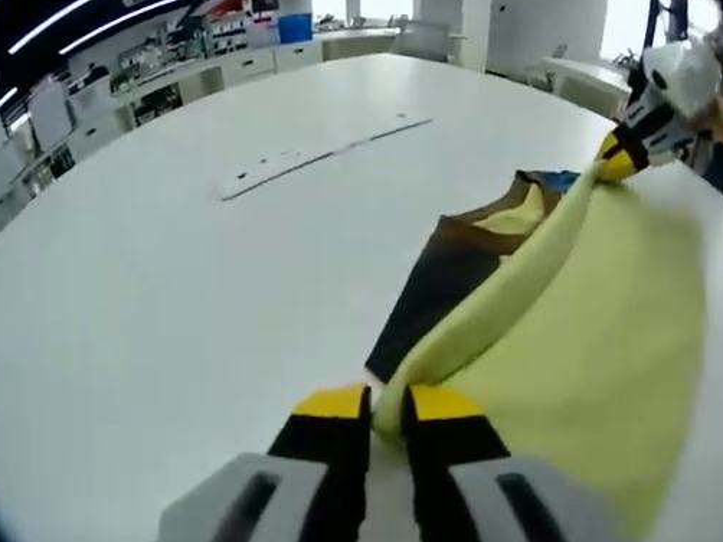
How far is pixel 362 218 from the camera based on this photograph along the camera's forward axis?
0.765 feet

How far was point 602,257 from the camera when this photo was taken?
0.180 metres

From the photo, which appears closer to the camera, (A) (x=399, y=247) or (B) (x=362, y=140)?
(A) (x=399, y=247)

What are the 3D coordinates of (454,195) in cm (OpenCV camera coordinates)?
(8.0, -6.5, 24.8)

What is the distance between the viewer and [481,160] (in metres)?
0.292

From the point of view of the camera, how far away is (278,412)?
13.6cm

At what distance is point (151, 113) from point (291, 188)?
4.813 metres

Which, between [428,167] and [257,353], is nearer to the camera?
[257,353]

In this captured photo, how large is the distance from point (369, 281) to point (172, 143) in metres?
0.464

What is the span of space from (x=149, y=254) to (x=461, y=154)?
33.0 cm

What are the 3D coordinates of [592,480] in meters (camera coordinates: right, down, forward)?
(0.107, 0.104, 0.086)

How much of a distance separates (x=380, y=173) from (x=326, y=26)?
5.767 m

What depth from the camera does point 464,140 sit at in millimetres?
328

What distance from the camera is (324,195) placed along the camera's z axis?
259 mm

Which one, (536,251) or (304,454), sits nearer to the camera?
(304,454)

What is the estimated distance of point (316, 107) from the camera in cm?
44.1

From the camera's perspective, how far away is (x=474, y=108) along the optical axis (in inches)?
16.56

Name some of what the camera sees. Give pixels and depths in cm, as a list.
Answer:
- table (128, 310): 18.2 cm
- yellow shirt (589, 353): 13.1 cm
